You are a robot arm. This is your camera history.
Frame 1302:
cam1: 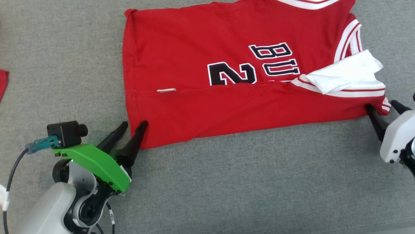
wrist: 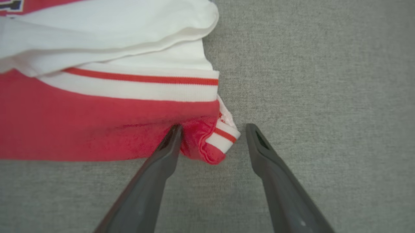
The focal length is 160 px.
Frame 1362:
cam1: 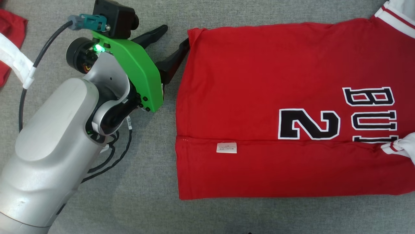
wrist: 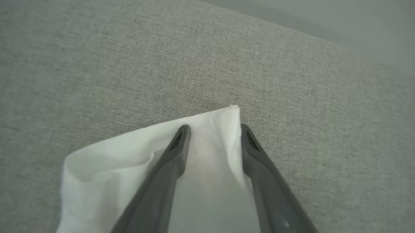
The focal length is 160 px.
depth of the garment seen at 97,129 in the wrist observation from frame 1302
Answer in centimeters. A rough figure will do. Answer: 9 cm
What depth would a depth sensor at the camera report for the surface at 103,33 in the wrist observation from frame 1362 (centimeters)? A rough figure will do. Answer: 10 cm
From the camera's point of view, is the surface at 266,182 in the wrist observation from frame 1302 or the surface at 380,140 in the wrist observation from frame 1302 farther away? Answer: the surface at 380,140 in the wrist observation from frame 1302
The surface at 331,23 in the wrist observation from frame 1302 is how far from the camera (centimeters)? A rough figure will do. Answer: 12 cm
